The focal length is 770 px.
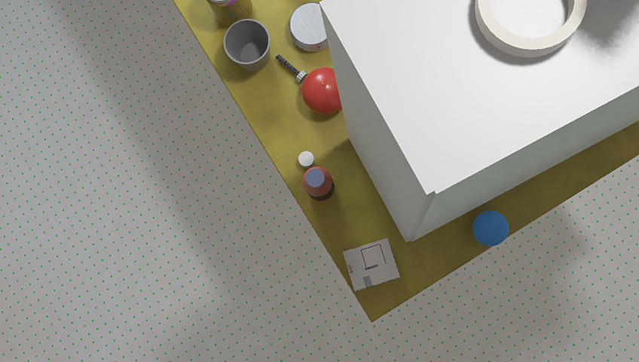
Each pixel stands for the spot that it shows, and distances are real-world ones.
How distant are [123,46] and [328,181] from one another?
1.35 meters

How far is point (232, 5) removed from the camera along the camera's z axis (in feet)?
4.38

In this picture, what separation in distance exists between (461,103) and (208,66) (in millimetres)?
1743

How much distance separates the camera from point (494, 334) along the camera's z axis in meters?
2.19

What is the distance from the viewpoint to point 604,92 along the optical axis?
71.2 centimetres

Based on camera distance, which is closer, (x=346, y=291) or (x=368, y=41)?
(x=368, y=41)

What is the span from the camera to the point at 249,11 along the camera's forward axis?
1.42m

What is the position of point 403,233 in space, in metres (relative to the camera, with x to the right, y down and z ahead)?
(0.140, 0.087, 1.287)

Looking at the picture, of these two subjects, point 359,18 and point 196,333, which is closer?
point 359,18

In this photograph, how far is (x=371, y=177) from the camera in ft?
4.43

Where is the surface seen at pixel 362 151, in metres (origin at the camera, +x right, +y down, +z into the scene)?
(0.068, -0.046, 1.238)

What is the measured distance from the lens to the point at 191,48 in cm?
238.8

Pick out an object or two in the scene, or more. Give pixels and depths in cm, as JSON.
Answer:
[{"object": "bottle", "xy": [318, 184], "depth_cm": 125.5}, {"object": "ball", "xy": [490, 228], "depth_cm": 128.3}, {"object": "cup", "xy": [248, 44], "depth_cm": 142.2}, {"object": "can", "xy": [308, 27], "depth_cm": 138.5}]

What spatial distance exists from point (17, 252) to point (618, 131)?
5.793 ft

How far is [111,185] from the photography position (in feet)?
7.69

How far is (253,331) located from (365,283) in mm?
1003

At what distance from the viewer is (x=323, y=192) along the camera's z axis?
1.29 meters

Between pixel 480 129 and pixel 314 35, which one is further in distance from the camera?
pixel 314 35
